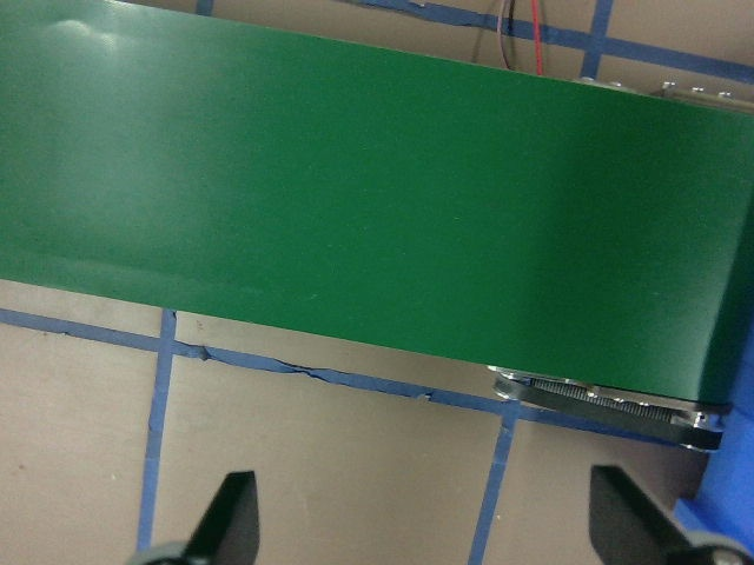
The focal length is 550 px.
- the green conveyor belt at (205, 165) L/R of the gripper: left
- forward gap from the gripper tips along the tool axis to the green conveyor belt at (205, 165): 13 centimeters
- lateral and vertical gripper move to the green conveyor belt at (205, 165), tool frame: left: 10 centimeters / up: 11 centimeters
